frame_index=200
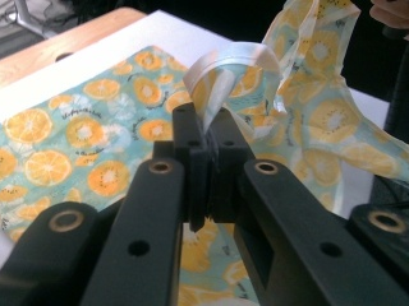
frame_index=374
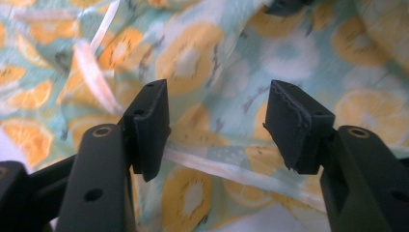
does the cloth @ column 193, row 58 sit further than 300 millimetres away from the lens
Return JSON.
{"result": false}
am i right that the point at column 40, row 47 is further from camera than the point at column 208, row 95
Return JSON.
{"result": true}
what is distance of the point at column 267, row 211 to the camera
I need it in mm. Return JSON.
{"result_mm": 145}
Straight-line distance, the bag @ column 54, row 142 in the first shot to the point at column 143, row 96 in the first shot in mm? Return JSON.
{"result_mm": 145}
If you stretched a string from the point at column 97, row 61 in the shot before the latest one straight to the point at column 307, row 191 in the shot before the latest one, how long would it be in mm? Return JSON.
{"result_mm": 476}
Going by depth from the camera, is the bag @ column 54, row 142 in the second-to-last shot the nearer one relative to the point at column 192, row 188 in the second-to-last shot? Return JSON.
{"result": false}
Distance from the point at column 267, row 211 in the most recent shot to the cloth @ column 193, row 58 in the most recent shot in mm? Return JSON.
{"result_mm": 123}
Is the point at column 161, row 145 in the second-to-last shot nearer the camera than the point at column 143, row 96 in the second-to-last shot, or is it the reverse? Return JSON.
{"result": "point at column 161, row 145 in the second-to-last shot"}
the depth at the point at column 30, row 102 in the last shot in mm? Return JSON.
{"result_mm": 183}
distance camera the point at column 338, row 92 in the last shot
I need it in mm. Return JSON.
{"result_mm": 161}
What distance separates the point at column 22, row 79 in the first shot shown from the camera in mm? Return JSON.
{"result_mm": 402}
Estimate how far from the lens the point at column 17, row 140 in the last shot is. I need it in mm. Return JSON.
{"result_mm": 175}
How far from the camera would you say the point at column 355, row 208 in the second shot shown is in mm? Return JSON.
{"result_mm": 58}
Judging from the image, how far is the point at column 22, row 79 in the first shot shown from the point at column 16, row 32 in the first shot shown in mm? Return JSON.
{"result_mm": 1594}
